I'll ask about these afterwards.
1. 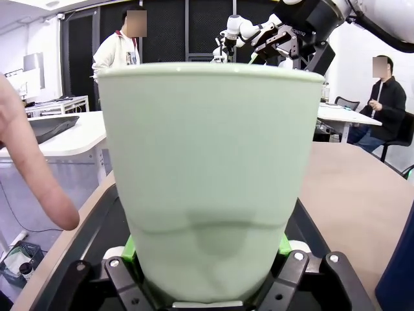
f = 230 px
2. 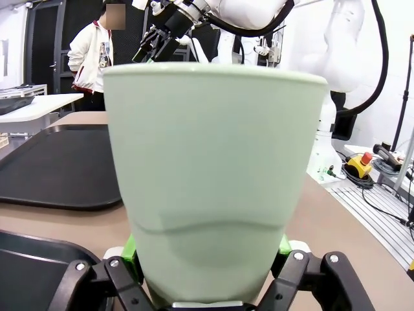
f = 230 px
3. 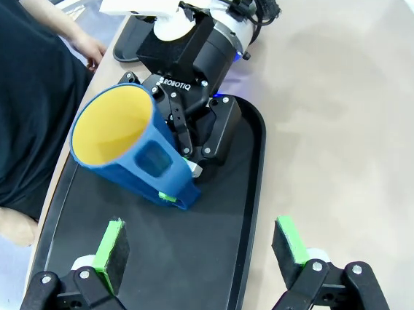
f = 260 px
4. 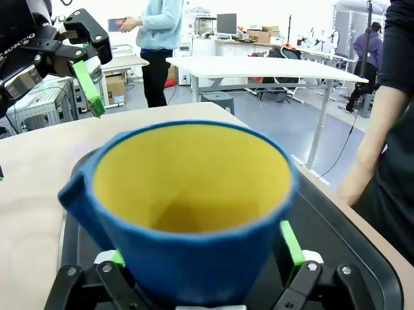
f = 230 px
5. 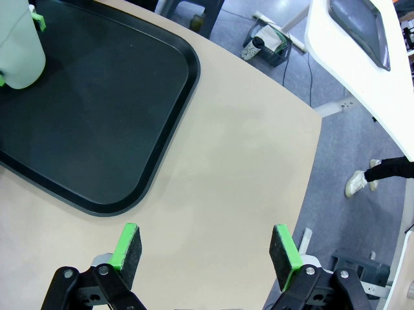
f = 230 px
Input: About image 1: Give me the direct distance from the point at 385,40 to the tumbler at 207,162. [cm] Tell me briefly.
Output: Straight line: 39 cm.
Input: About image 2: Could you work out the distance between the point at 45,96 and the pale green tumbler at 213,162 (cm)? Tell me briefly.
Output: It's about 137 cm.
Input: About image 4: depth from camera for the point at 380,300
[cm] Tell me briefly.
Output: The camera is 13 cm from the point at 380,300.
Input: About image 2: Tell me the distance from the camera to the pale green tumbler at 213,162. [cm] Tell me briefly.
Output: About 7 cm from the camera.
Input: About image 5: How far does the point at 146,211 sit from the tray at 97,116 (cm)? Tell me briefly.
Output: ~13 cm
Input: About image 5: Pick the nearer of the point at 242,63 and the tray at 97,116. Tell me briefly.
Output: The tray at 97,116 is nearer the lens.
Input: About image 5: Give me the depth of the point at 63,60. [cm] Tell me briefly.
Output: The camera is 26 cm from the point at 63,60.
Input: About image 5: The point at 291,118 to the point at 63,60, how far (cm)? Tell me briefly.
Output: I'd say 37 cm.
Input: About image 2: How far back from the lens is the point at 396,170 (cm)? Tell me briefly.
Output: I'd estimate 73 cm.
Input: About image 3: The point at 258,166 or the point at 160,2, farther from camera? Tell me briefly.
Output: The point at 258,166 sits farther back.
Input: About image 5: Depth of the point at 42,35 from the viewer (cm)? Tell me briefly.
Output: Maybe 24 cm.
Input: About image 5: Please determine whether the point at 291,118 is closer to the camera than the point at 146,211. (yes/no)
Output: no
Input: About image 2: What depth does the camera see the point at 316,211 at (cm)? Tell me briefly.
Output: Looks like 29 cm.
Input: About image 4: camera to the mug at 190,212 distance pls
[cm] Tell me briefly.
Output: It's roughly 13 cm from the lens.
